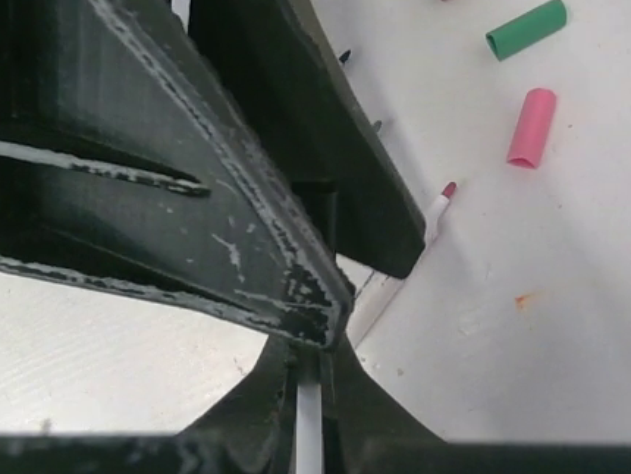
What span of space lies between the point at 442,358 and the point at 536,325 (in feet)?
0.128

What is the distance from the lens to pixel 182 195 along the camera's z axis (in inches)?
4.01

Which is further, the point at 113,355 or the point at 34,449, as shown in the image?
the point at 113,355

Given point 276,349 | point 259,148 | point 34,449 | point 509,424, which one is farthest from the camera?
point 509,424

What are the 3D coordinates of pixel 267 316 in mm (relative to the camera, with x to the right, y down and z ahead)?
(-9, 14, 103)

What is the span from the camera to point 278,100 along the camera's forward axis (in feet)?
0.472

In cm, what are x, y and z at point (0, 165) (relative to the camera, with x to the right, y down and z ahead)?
(-6.2, -1.4, 11.2)

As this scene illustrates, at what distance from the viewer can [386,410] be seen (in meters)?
0.089

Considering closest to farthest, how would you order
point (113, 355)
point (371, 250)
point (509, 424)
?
point (371, 250)
point (509, 424)
point (113, 355)

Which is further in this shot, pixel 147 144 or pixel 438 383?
pixel 438 383

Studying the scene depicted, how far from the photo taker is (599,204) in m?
0.224

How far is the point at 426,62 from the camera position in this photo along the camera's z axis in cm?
25.4

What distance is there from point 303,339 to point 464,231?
0.490ft

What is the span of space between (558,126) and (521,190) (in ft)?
0.098

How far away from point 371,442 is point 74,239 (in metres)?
0.074

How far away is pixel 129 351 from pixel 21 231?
0.543ft

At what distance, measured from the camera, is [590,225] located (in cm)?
22.4

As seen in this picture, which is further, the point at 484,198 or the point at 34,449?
the point at 484,198

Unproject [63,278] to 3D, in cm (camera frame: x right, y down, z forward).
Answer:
(-4.7, 0.8, 10.7)

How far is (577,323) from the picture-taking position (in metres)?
0.218

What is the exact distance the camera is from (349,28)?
0.267 metres

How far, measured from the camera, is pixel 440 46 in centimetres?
25.4

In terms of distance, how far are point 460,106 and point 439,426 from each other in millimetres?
134
